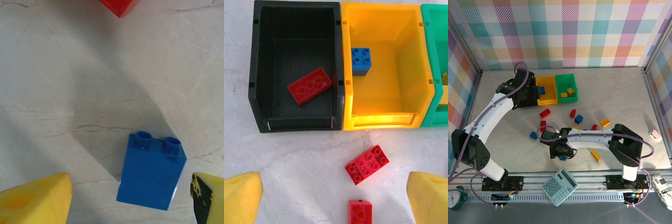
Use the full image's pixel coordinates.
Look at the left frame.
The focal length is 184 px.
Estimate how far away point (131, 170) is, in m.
0.10
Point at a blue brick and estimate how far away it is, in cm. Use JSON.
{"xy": [151, 171], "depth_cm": 10.0}
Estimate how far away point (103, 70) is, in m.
0.10
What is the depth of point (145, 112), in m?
0.10
